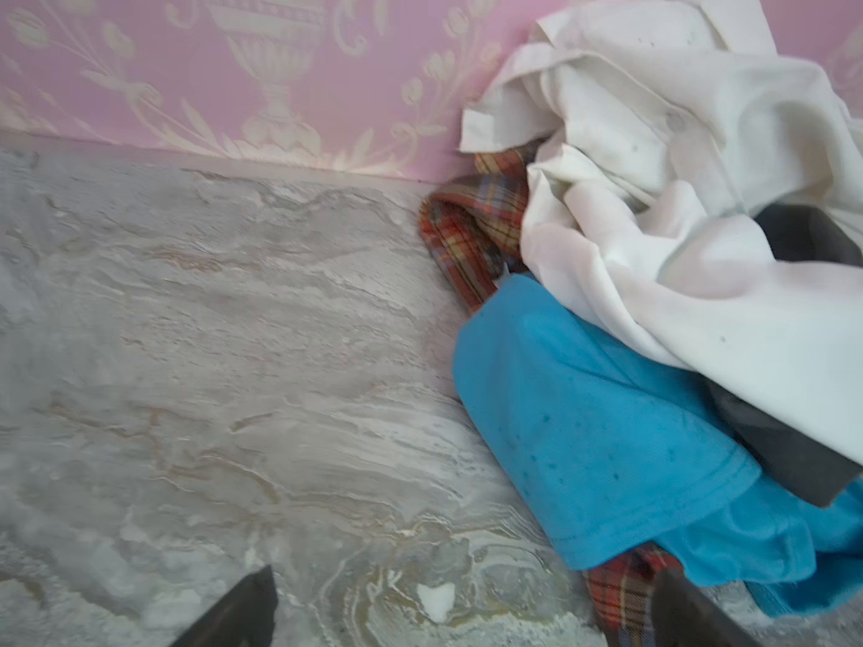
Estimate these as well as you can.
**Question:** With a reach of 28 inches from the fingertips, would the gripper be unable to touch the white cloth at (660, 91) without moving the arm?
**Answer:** no

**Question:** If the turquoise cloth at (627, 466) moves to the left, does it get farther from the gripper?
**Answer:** no

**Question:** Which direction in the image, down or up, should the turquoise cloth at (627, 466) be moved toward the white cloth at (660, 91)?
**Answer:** up

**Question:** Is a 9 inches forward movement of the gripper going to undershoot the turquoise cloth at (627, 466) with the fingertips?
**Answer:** no

